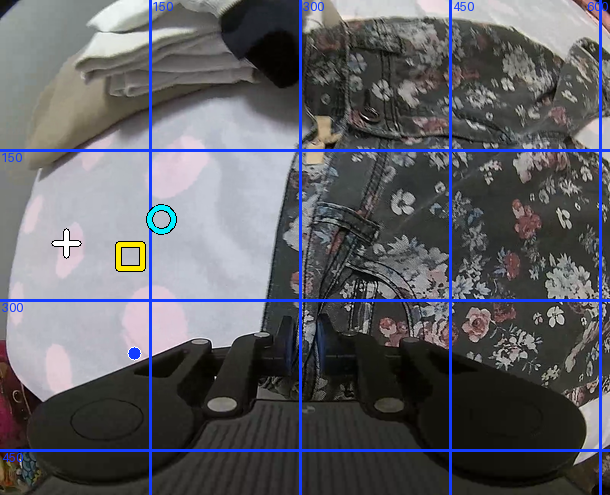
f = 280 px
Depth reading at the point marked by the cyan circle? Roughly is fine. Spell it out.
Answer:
two hundred forty-eight millimetres
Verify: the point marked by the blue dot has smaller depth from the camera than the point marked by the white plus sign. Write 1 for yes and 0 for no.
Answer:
1
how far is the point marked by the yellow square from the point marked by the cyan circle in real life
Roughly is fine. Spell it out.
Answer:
fifty-one millimetres
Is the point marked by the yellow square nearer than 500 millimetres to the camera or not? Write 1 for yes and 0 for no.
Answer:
1
